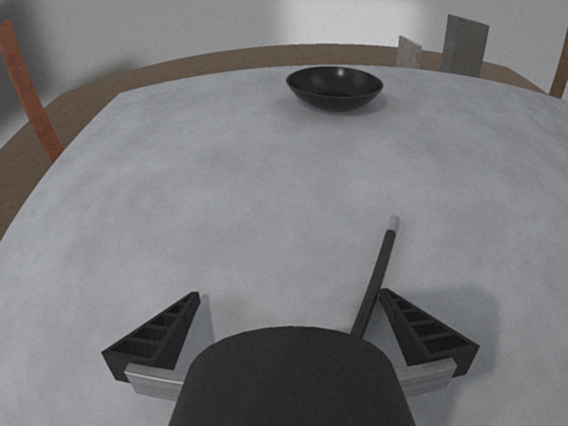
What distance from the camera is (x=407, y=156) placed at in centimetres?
23.7

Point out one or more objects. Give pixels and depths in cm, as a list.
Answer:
- bowl (334, 87): 34.0 cm
- pencil (375, 279): 14.8 cm

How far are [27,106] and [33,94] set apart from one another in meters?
0.108

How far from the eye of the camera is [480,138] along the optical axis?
10.31 inches

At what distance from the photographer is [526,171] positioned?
21.8cm

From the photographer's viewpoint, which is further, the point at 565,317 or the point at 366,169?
the point at 366,169

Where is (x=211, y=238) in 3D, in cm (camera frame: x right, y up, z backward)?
(-4.9, -1.7, -18.5)

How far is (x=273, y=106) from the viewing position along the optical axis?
32.1cm

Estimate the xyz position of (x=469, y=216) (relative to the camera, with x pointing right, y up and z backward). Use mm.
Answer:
(145, -2, -183)

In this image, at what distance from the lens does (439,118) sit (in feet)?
0.957

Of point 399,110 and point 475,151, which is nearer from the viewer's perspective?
point 475,151

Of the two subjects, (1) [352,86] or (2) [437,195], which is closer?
(2) [437,195]

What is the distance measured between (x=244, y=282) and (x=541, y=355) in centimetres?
19.7

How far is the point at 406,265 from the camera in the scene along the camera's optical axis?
6.29 inches

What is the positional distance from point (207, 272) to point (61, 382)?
0.412ft

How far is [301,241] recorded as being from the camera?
179 millimetres

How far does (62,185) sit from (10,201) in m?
2.596

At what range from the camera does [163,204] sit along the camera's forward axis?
0.694 feet
